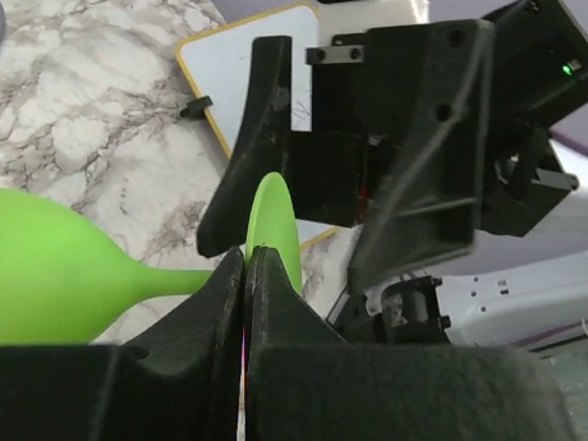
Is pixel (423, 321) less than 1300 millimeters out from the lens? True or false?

True.

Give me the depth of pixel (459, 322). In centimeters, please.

About 52 centimeters.

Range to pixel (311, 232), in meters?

That's 0.61 meters.

